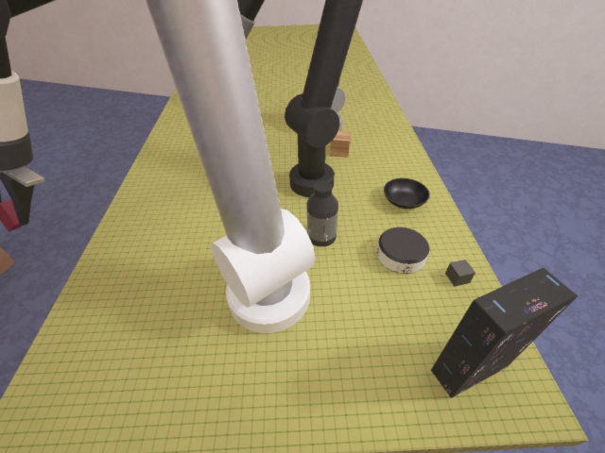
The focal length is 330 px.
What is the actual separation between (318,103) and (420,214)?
0.297 m

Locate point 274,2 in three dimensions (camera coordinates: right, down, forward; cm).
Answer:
(-20.6, -166.1, 246.9)

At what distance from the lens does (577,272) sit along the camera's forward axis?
169.3 cm

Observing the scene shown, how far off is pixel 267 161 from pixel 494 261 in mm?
1754

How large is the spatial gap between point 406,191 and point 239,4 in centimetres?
47.8

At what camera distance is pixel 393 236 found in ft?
1.910

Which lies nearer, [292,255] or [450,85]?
[292,255]

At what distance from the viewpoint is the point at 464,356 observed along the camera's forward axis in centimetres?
37.2

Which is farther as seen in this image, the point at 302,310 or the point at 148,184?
the point at 148,184

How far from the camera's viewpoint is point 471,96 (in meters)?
2.509

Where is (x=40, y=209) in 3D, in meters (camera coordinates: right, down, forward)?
(-1.677, -0.106, 2.133)

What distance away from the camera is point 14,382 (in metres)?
0.452

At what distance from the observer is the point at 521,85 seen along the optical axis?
236.2 cm

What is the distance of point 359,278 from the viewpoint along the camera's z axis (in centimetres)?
56.2

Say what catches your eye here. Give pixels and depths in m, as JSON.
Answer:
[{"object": "bowl", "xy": [406, 192], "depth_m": 0.714}, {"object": "can", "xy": [403, 250], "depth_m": 0.558}, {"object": "block", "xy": [341, 144], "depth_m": 0.801}]

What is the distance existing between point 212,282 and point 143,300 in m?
0.111

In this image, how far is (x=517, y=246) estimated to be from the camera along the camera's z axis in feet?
5.980

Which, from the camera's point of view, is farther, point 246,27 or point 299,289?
point 246,27
